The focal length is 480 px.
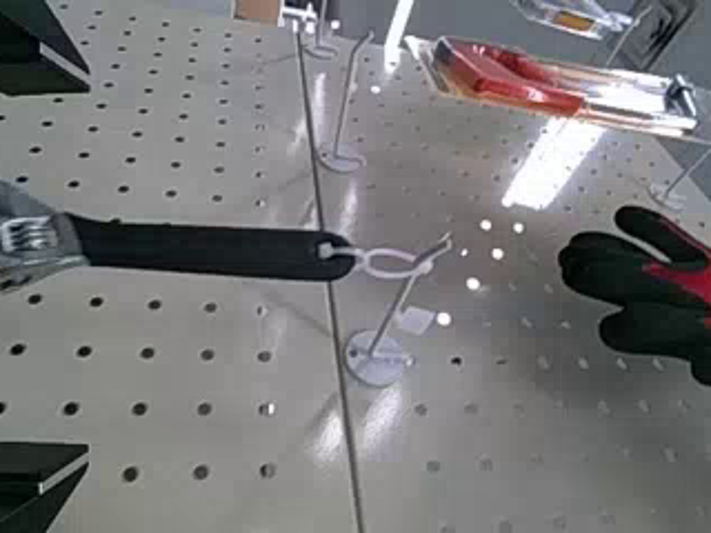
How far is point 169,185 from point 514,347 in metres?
0.24

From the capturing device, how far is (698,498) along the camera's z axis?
26.8 cm

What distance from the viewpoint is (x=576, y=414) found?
0.28 metres

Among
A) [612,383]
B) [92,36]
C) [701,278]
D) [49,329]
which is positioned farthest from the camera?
[92,36]

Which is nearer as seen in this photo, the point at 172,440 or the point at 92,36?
the point at 172,440

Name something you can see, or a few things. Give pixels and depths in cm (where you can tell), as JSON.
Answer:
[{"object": "white hook", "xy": [396, 263]}, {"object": "wrench", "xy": [165, 243], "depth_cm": 16.4}]

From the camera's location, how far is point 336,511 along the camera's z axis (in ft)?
0.69

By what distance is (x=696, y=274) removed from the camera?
0.28 meters

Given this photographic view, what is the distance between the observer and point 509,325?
31.1cm

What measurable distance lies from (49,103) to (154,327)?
0.20 meters

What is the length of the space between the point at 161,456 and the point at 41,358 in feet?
0.24

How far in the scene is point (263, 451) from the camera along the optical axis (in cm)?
21.7

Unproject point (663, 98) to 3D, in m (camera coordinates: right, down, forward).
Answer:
(0.242, -0.133, 0.394)

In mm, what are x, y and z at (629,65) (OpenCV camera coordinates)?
(978, -722, 1781)

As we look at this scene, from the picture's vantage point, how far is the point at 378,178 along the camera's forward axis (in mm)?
370

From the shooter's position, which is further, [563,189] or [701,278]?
[563,189]

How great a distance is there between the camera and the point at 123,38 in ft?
1.32

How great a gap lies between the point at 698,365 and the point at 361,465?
0.16 meters
